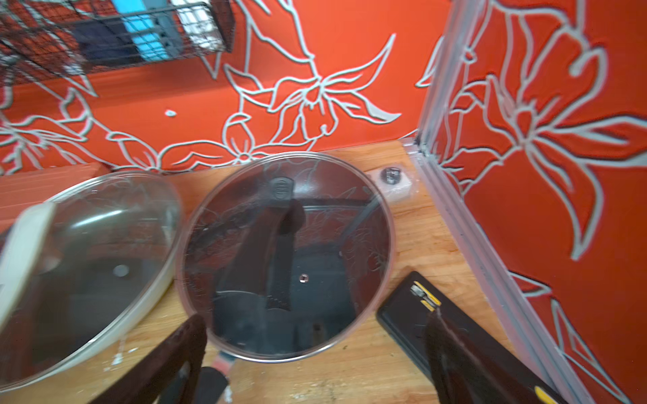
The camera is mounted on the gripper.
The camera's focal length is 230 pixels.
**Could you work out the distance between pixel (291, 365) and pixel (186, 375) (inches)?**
10.5 inches

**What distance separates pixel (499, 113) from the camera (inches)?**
14.3 inches

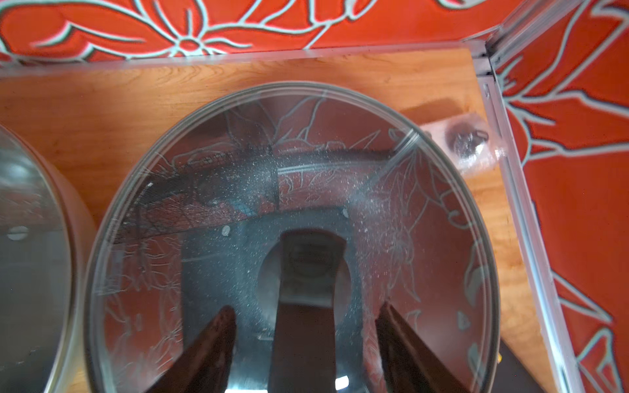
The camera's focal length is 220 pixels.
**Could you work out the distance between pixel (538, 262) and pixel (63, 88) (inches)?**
26.7 inches

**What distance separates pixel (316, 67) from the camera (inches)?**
11.9 inches

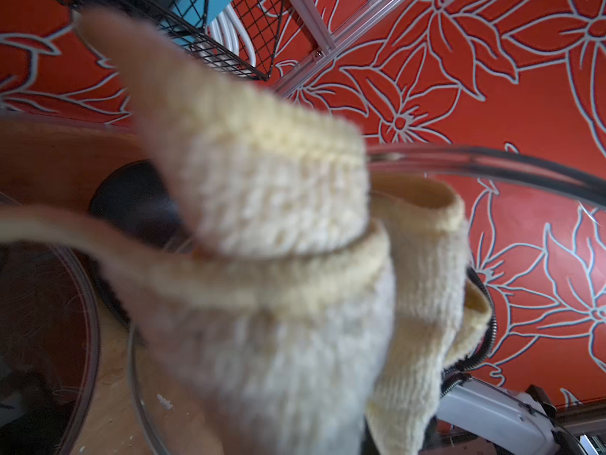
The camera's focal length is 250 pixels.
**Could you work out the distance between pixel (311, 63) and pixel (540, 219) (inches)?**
25.0 inches

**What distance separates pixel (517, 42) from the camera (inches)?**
19.1 inches

